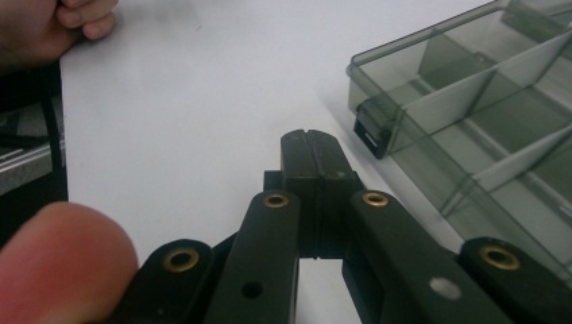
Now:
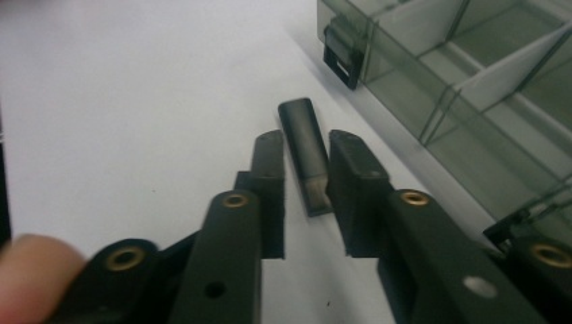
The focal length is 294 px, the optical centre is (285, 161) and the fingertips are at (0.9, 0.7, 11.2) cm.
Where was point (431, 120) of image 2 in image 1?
[451, 198]
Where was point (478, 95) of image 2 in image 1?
[495, 178]
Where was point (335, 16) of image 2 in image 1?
[367, 98]
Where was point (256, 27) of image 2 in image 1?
[293, 94]
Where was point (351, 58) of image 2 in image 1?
[380, 136]
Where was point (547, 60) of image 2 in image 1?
[557, 147]
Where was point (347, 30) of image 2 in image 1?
[378, 112]
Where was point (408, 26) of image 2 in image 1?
[431, 109]
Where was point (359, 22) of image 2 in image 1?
[389, 107]
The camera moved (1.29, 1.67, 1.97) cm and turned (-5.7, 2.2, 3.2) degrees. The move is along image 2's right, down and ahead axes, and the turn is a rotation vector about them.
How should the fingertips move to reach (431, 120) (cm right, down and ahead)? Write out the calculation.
In image 1: (451, 198)
Lens distortion: small
With the camera's turn undone = (451, 198) rotated by (5.7, -2.2, -3.2) degrees = (436, 159)
Parallax in y = 159 − 120 = 39 px
Pixels from centre = 159 − 161 = -2 px
Depth = (focal length × move down − pixels from centre × move ahead) ÷ parallax = (294 × 1.67 − (-2) × 1.97) ÷ 39 = (490.98 − (-3.94)) ÷ 39 = 494.92 ÷ 39 = 12.7 cm
Right of the camera = (x − centre x) × depth ÷ focal length = (431 − 285) × 12.7 ÷ 294 = 6.3 cm
Down from the camera = (y − centre y) × depth ÷ focal length = (120 − 161) × 12.7 ÷ 294 = -1.8 cm
From the fingertips = (right, down, depth) − fingertips = (6.3, -1.8, 12.7) − (0.9, 0.7, 11.2) = (5.4, -2.5, 1.5) cm
Between the fingers? no
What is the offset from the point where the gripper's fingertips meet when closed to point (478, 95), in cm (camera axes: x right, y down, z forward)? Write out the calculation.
In image 1: (495, 178)
Lens distortion: small
With the camera's turn undone = (495, 178) rotated by (5.7, -2.2, -3.2) degrees = (478, 138)
Parallax in y = 138 − 95 = 43 px
Pixels from centre = 138 − 161 = -23 px
Depth = (focal length × move down − pixels from centre × move ahead) ÷ parallax = (294 × 1.67 − (-23) × 1.97) ÷ 43 = (490.98 − (-45.31)) ÷ 43 = 536.29 ÷ 43 = 12.5 cm
Right of the camera = (x − centre x) × depth ÷ focal length = (478 − 285) × 12.5 ÷ 294 = 8.2 cm
Down from the camera = (y − centre y) × depth ÷ focal length = (95 − 161) × 12.5 ÷ 294 = -2.8 cm
From the fingertips = (right, down, depth) − fingertips = (8.2, -2.8, 12.5) − (0.9, 0.7, 11.2) = (7.3, -3.5, 1.3) cm
Between the fingers? no
